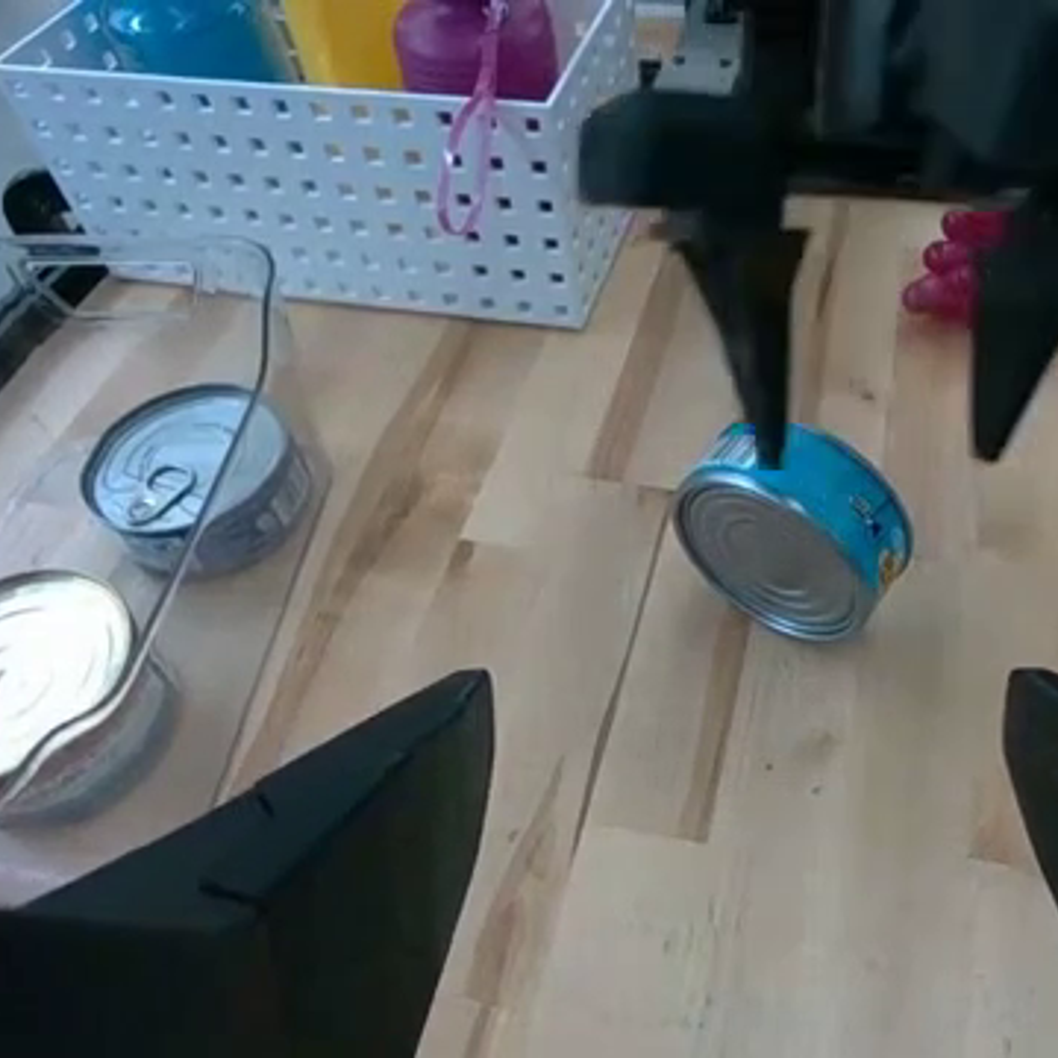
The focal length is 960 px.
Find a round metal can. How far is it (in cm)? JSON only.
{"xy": [794, 530], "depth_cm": 32.0}
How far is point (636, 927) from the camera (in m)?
0.31
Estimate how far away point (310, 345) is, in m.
0.50
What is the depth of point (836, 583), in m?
0.33
